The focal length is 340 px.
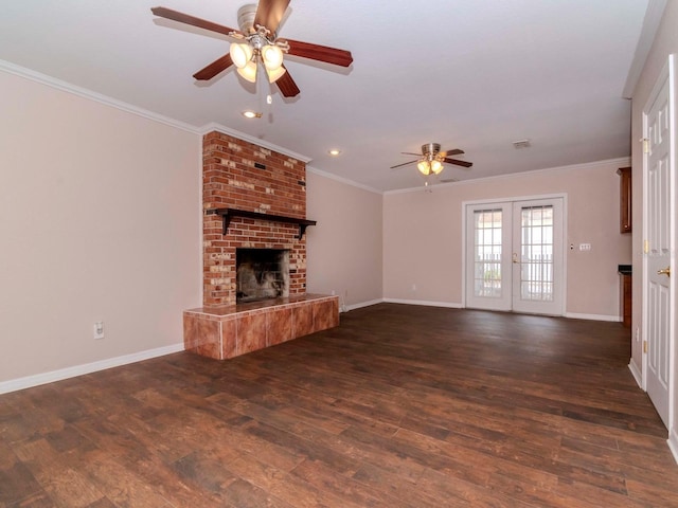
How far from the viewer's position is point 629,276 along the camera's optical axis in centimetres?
477

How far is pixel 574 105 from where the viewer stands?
3.22 m

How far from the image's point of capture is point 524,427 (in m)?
2.00

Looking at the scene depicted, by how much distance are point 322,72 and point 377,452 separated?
2.61m

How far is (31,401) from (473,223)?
6.40 metres

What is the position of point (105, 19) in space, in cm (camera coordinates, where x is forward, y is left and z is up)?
(205, 142, 143)

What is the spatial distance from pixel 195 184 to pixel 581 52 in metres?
3.67

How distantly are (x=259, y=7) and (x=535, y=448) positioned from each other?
8.77ft

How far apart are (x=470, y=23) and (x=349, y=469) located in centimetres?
261

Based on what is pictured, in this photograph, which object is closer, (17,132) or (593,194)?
(17,132)

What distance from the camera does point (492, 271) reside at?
6230 mm

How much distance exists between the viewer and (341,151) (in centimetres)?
465

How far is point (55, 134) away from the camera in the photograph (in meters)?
2.80

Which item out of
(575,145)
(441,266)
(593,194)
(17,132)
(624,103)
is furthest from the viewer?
(441,266)

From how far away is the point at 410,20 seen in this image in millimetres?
2057

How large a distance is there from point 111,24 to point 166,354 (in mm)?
2865

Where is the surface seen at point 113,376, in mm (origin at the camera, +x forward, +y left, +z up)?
(2875, 1919, -1043)

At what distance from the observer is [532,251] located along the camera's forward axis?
229 inches

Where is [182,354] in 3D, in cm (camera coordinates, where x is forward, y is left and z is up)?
(353, 163, -105)

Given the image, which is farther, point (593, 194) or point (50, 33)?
point (593, 194)

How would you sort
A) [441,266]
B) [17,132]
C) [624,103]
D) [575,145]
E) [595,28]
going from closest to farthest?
[595,28]
[17,132]
[624,103]
[575,145]
[441,266]

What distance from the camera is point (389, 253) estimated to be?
7.30 metres

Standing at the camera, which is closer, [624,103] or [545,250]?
[624,103]
